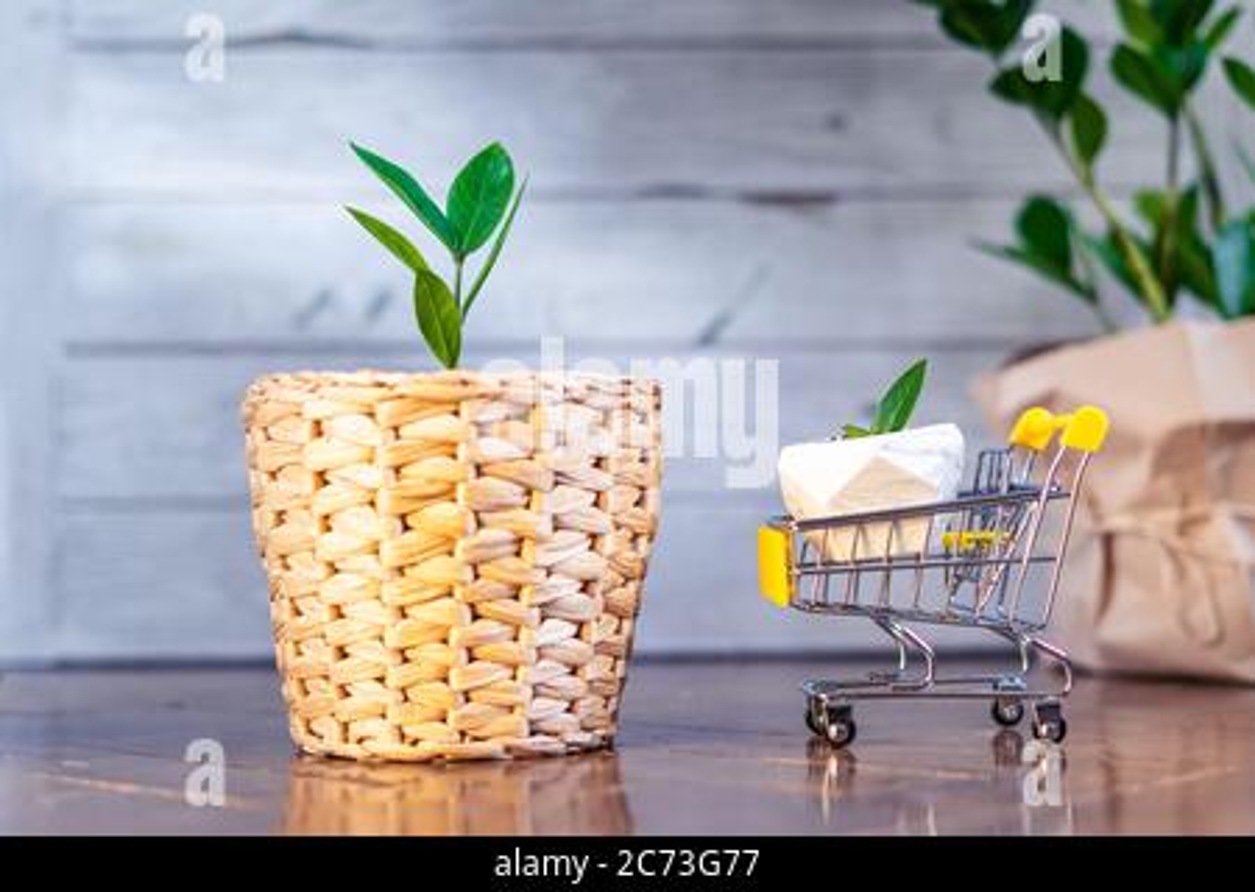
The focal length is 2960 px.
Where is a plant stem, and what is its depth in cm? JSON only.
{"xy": [1169, 210], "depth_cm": 138.6}
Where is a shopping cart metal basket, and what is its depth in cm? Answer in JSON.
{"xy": [949, 578], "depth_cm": 105.1}
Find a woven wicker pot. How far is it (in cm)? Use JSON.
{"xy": [455, 556], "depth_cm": 98.9}
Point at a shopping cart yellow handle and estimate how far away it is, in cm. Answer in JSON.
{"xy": [1066, 425], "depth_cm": 105.2}
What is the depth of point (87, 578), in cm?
148.5
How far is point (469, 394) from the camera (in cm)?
98.7
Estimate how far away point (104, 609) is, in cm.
148.5
